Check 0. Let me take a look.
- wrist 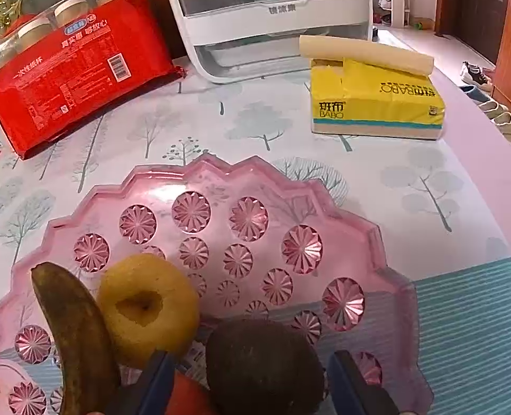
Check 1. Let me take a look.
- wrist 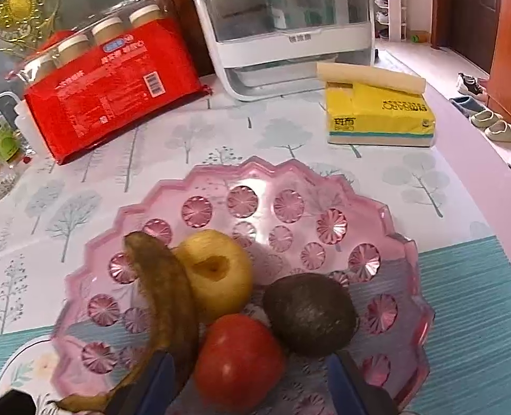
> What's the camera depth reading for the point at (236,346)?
Around 180 mm.
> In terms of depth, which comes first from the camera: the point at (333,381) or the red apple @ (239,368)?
Pretty sure it's the point at (333,381).
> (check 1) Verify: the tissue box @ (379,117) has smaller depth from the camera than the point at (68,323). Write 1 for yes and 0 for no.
0
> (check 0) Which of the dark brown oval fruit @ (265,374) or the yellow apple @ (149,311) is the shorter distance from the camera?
Closer: the dark brown oval fruit
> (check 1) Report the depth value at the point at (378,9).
The depth is 2479 mm.
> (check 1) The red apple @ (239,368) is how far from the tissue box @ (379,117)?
Roughly 312 mm.
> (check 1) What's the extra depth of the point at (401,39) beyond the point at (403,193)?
Approximately 2258 mm.
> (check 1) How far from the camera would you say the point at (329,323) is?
It's 184 mm away.
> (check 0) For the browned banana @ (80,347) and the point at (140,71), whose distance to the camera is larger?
the point at (140,71)
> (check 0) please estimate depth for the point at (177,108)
About 410 mm from the camera.
